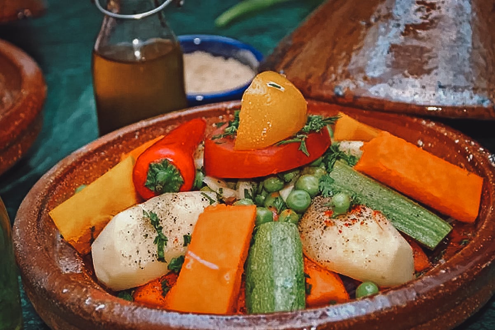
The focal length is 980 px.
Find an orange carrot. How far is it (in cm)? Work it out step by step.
Position in the image: (421, 176)
Endpoints: (362, 146), (479, 205)
Apparent size = √((479 - 362)² + (205 - 146)²) = 131 px
Actual size ≈ 7.4 cm
Depth = focal length · actual size / apparent size = 980 · 7.4 / 131 = 55.4 cm
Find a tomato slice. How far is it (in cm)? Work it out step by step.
Position in the image: (260, 158)
Endpoints: (204, 161), (329, 146)
Apparent size = √((329 - 204)² + (161 - 146)²) = 126 px
Actual size ≈ 7.1 cm
Depth = focal length · actual size / apparent size = 980 · 7.1 / 126 = 55.2 cm
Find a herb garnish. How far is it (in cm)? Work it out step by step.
Position in the image: (309, 128)
Endpoints: (277, 145), (337, 116)
Apparent size = √((337 - 277)² + (145 - 116)²) = 67 px
Actual size ≈ 3.8 cm
Depth = focal length · actual size / apparent size = 980 · 3.8 / 67 = 55.6 cm
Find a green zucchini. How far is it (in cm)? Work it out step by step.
Position in the image: (390, 205)
Endpoints: (332, 170), (443, 237)
Apparent size = √((443 - 332)² + (237 - 170)²) = 130 px
Actual size ≈ 7.3 cm
Depth = focal length · actual size / apparent size = 980 · 7.3 / 130 = 55.0 cm
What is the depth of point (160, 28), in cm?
72.1
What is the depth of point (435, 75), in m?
0.63
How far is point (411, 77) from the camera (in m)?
0.63
